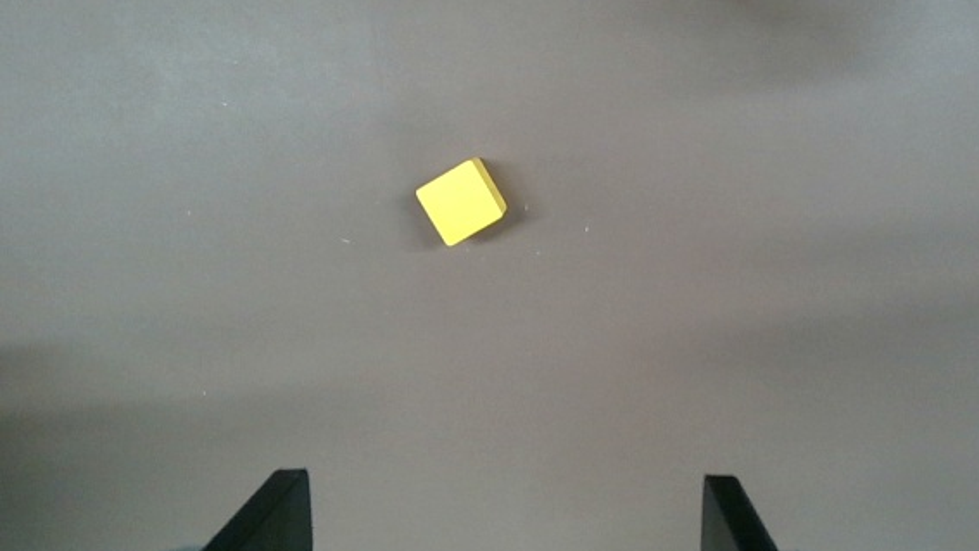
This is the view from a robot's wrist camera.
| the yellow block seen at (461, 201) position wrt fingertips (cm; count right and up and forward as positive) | [-6, 6, 34] |
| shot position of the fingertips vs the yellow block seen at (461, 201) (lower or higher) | lower |
